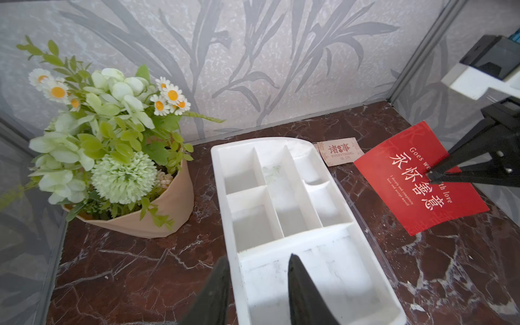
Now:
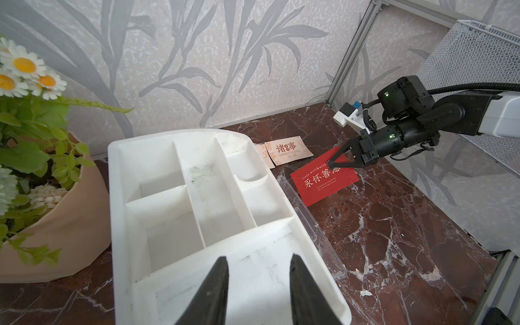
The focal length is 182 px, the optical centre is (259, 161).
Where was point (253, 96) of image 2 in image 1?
[308, 95]
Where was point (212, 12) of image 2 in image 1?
[280, 21]
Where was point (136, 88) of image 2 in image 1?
[210, 91]
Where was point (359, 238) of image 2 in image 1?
[414, 251]
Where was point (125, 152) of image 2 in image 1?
[221, 154]
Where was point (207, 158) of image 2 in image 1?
[276, 160]
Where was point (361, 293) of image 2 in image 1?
[412, 306]
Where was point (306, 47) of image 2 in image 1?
[370, 44]
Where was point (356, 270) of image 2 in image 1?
[407, 282]
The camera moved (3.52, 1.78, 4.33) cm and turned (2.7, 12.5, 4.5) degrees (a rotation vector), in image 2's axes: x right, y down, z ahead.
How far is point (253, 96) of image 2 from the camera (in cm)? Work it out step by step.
Same point in image 1: (308, 95)
Lens distortion: small
With the camera's turn undone = (308, 95) rotated by (-2.7, -12.5, -4.5) degrees = (262, 104)
Parallax in x = 262 - 253 = 9 px, too small to triangulate
Depth by eye ≈ 64.3 cm
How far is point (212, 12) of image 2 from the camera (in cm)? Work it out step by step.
Same point in image 1: (280, 21)
Lens distortion: small, but non-square pixels can throw off triangulation
Depth by eye ≈ 41.5 cm
